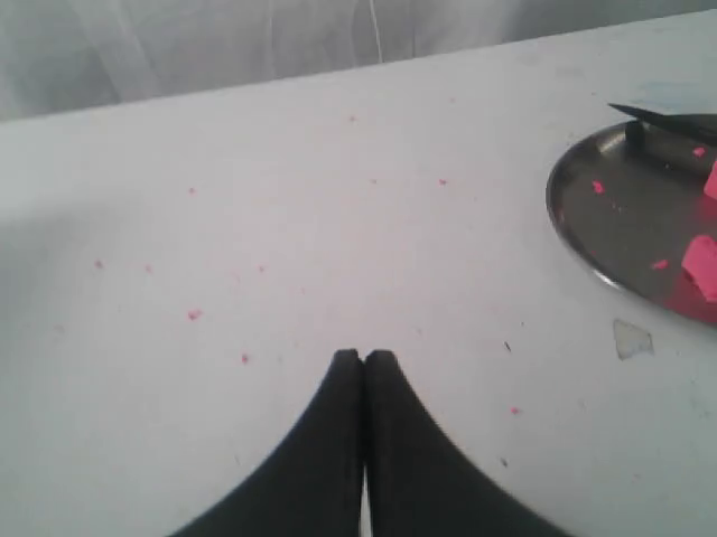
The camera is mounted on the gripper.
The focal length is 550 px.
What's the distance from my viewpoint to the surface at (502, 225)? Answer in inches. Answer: approximately 17 in
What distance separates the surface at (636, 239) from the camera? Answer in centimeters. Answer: approximately 40 cm
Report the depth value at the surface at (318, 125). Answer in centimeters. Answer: approximately 59 cm
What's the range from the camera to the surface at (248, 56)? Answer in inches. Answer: approximately 30 in
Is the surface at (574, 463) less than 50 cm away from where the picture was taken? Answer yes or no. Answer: yes
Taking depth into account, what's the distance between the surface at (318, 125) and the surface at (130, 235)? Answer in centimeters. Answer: approximately 23 cm
